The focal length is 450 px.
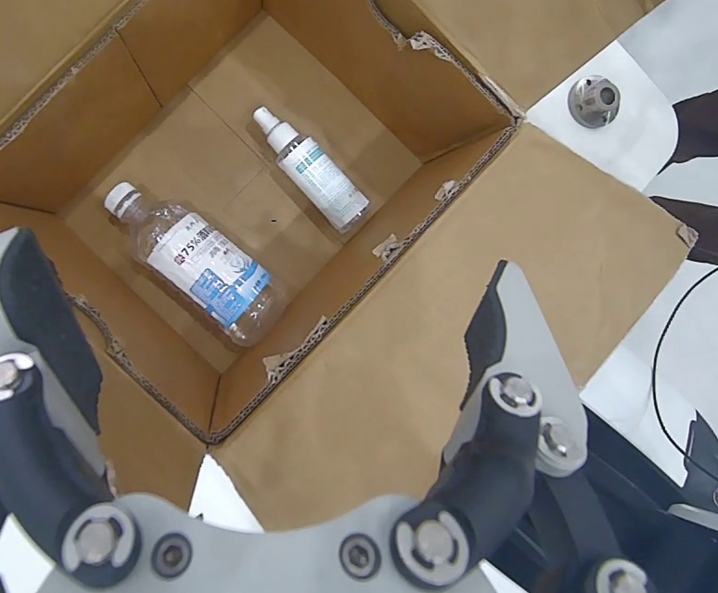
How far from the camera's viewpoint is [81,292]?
0.279 metres

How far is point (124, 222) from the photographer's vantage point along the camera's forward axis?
14.00 inches

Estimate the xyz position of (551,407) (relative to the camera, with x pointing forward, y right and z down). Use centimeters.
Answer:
(9.8, 3.8, 2.2)

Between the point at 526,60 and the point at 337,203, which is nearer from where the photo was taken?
the point at 526,60

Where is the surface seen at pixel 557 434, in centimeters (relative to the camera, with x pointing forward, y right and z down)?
(9.3, 3.7, 2.6)

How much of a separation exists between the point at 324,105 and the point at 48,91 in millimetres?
257

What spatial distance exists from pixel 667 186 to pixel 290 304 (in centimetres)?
124.9

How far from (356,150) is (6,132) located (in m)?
0.303

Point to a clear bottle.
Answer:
(203, 279)

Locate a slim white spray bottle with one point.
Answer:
(313,174)

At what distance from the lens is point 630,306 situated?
27.1 cm

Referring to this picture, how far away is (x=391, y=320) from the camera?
28.2cm

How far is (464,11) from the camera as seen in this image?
27.9 cm

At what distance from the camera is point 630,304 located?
0.890 ft

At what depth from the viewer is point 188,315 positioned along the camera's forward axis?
406mm

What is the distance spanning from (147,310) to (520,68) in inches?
13.70

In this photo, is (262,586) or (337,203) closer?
(262,586)

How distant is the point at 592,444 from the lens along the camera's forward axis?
34.82 inches

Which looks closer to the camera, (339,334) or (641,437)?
(339,334)
